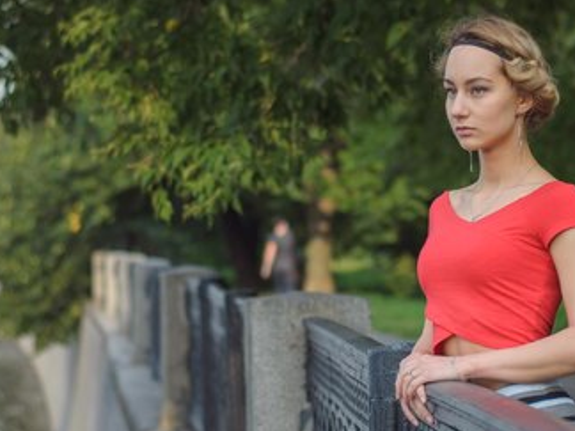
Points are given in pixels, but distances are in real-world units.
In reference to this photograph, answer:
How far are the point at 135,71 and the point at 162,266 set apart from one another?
630cm

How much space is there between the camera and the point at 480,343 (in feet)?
12.8

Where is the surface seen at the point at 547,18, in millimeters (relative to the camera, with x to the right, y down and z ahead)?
(2214, -1678, 14963)

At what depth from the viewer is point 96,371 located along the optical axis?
63.3 ft

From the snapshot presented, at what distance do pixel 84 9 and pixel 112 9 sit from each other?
1.06ft

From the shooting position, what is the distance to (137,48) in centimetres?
958

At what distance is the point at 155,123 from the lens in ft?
31.1

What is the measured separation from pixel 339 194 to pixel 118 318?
9.55 metres

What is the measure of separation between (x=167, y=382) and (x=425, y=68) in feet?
13.0

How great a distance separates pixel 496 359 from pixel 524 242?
26cm

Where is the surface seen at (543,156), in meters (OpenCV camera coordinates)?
(2.81, -0.64, 19.30)

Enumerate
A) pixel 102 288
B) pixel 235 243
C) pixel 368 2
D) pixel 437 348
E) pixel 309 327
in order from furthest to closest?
pixel 235 243, pixel 102 288, pixel 368 2, pixel 309 327, pixel 437 348

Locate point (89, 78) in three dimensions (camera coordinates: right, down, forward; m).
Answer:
(-1.06, -0.73, 9.46)

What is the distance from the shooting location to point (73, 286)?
98.1 ft

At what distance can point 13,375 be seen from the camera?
36.2m

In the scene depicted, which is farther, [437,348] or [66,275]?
[66,275]

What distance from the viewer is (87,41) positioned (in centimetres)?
1034

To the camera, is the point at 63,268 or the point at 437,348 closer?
the point at 437,348

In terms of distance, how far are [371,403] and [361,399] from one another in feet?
1.48

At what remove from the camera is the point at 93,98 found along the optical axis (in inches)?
436

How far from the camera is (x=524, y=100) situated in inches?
158

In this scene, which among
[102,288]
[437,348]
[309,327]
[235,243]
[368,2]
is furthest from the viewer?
[235,243]

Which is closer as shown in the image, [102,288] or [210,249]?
[102,288]
